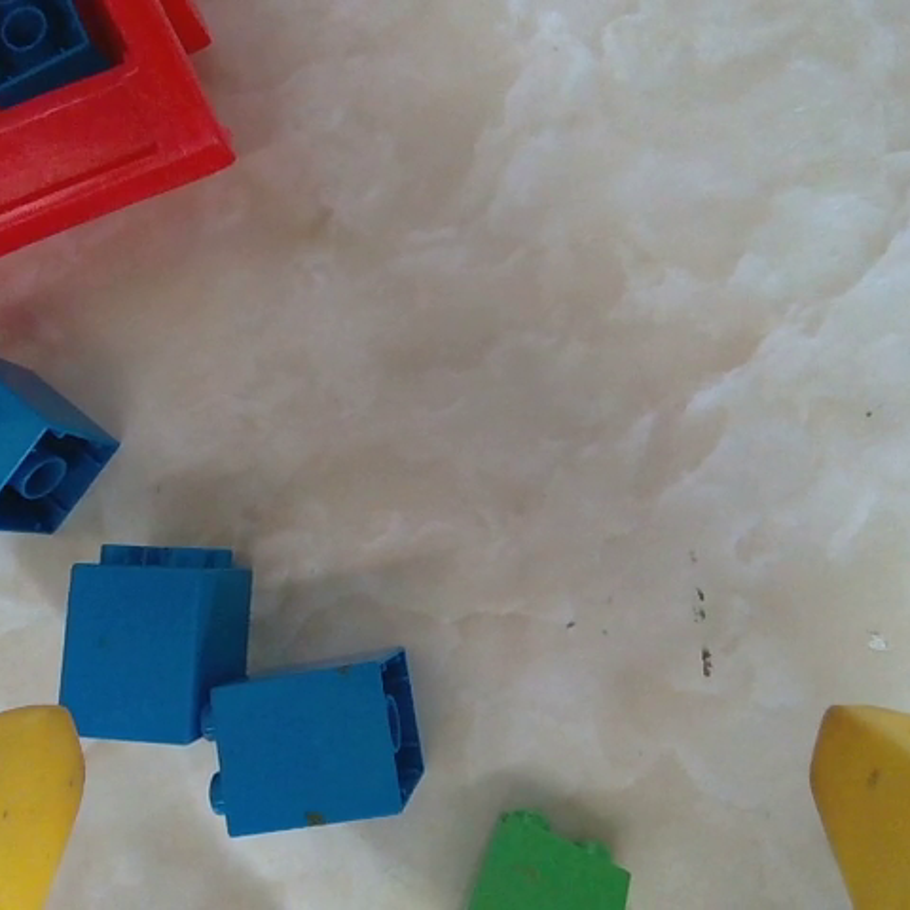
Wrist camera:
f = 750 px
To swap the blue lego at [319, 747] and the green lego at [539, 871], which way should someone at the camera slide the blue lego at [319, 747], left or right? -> right
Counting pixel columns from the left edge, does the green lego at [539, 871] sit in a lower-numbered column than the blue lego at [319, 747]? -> no
